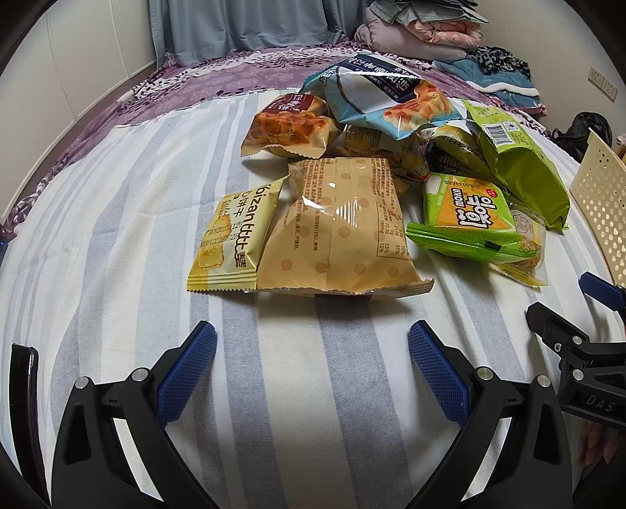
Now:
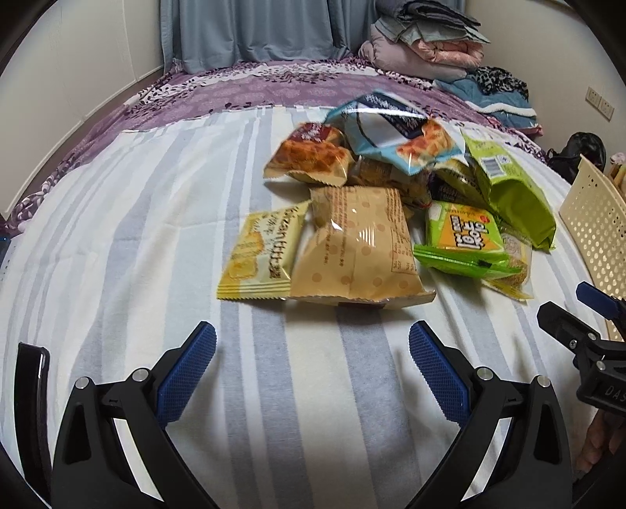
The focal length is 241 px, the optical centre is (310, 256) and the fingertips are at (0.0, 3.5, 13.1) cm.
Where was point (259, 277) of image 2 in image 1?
[225, 266]
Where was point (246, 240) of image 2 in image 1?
[216, 225]
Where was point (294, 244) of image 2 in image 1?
[263, 226]
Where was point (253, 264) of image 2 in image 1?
[220, 252]
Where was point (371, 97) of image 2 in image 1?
[354, 60]
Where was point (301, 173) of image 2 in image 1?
[276, 147]
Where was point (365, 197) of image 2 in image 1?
[346, 168]
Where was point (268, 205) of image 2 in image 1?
[245, 185]
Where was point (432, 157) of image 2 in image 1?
[426, 120]
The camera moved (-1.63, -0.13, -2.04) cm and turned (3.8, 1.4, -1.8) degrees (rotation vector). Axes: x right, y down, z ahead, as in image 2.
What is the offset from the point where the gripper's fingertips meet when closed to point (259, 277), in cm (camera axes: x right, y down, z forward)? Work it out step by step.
Same point in image 1: (225, 266)
Lens distortion: small
With the camera's turn undone = (225, 266) rotated by (-3.8, -1.4, 1.8) degrees = (217, 279)
Disparity in x = 217 − 259 = -42 px
Pixels from centre = 217 − 310 = -93 px
Depth = (focal length × move right − pixels from centre × move ahead) ÷ disparity = (241 × (-1.63) − (-93) × (-2.04)) ÷ (-42) = (-392.83 − 189.72) ÷ (-42) = -582.55 ÷ (-42) = 13.9 cm
Right of the camera = (x − centre x) × depth ÷ focal length = (259 − 310) × 13.9 ÷ 241 = -2.9 cm
Down from the camera = (y − centre y) × depth ÷ focal length = (277 − 256) × 13.9 ÷ 241 = 1.2 cm
Offset = (right, down, depth) − fingertips = (-2.9, 1.2, 13.9) − (0.0, 3.5, 13.1) = (-2.9, -2.3, 0.8) cm
If I closed now, would that point be between the fingertips? no
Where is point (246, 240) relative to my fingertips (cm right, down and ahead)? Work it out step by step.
Same point in image 1: (216, 225)
Lens distortion: too large to triangulate
Depth by eye ≈ 15.5 cm
Right of the camera = (x − centre x) × depth ÷ focal length = (246 − 310) × 15.5 ÷ 241 = -4.1 cm
Down from the camera = (y − centre y) × depth ÷ focal length = (240 − 256) × 15.5 ÷ 241 = -1.0 cm
Offset = (right, down, depth) − fingertips = (-4.1, -1.0, 15.5) − (0.0, 3.5, 13.1) = (-4.1, -4.5, 2.4) cm
If I closed now, would that point be between the fingertips? no
